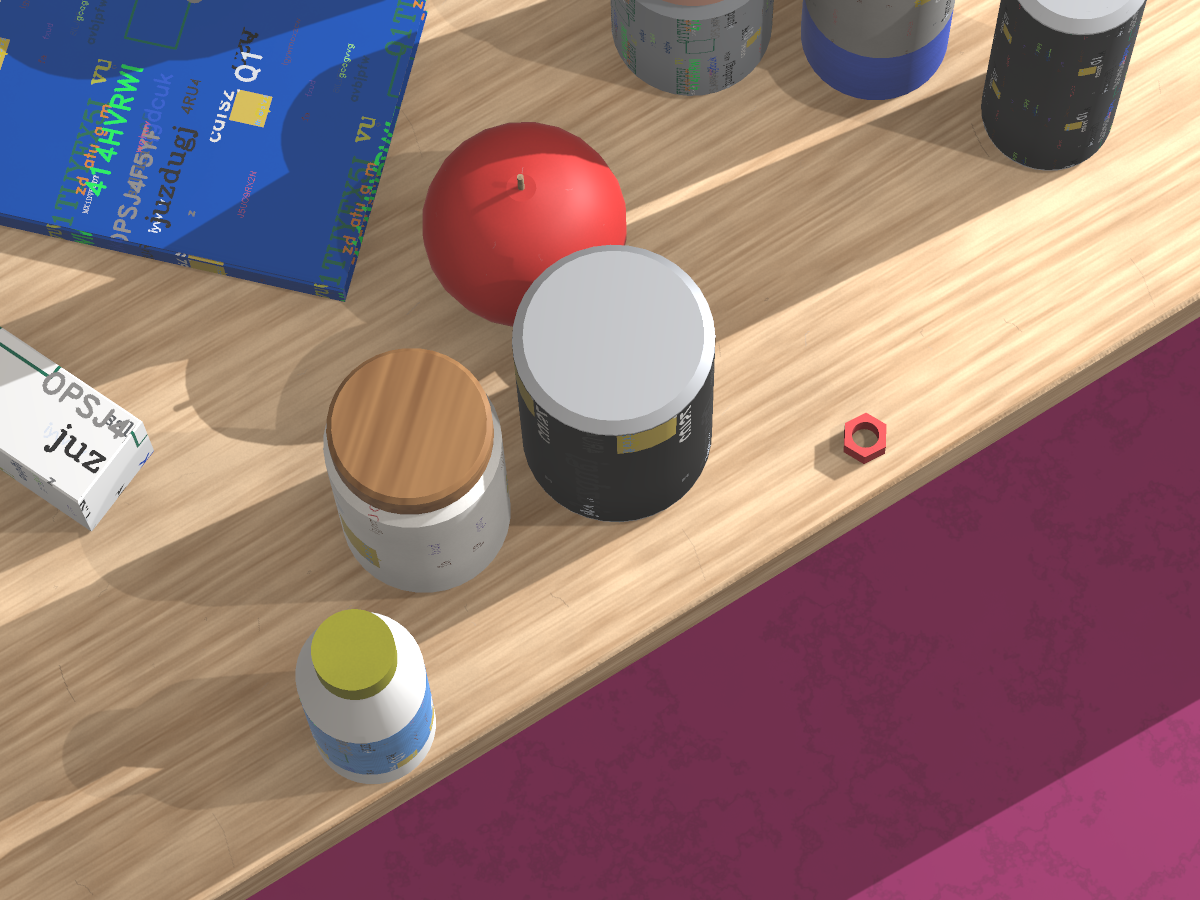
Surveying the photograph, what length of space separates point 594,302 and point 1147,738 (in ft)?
3.579

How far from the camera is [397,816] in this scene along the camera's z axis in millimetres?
2352

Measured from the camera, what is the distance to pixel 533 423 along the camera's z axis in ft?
4.516

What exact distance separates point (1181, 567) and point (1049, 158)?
37.99 inches

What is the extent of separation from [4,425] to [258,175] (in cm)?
14.8

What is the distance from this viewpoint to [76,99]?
1.492m

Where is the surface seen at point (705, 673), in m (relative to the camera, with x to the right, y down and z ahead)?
(0.067, 0.143, 2.379)

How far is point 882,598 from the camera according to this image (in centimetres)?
239.3

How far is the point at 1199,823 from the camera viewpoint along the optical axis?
2.342 metres

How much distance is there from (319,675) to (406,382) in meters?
0.112

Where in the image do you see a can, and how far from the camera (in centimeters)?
[615, 382], 134.4 centimeters

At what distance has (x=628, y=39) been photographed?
147.3 cm

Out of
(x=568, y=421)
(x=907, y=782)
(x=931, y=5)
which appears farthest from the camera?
(x=907, y=782)

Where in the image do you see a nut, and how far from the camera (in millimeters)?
(868, 425), 1448 millimeters

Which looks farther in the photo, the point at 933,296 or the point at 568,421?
the point at 933,296

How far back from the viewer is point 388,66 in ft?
4.903

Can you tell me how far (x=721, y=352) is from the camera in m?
1.465

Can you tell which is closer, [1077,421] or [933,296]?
[933,296]

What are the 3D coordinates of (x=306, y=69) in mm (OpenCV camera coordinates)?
(-118, -153, 1495)
